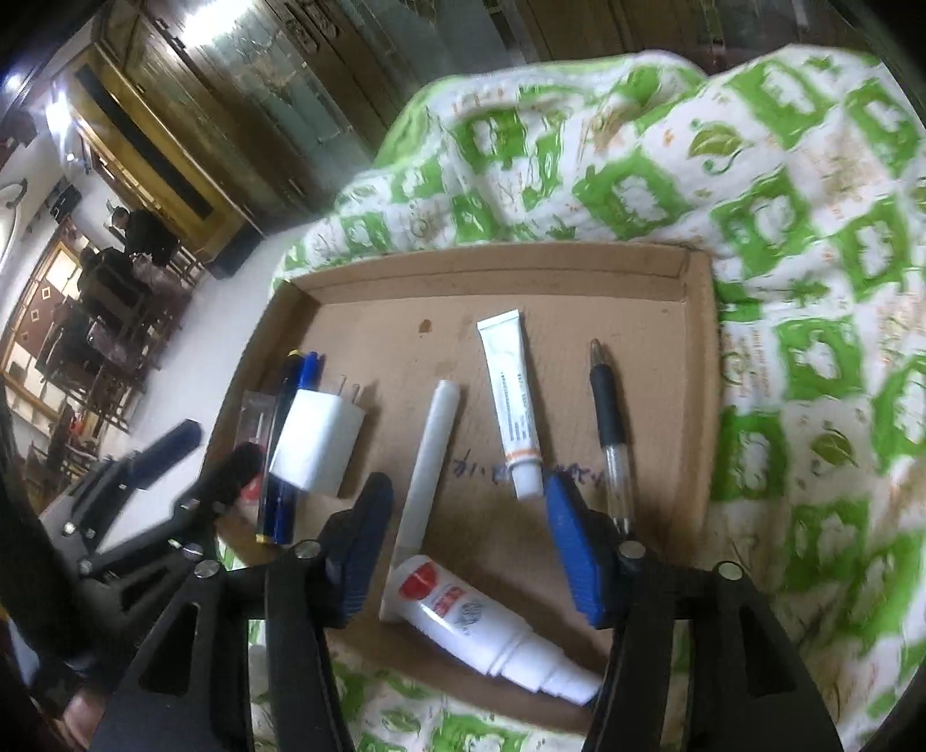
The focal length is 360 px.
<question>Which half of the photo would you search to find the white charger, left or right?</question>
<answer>Left.</answer>
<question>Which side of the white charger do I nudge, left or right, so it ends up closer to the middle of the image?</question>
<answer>Left.</answer>
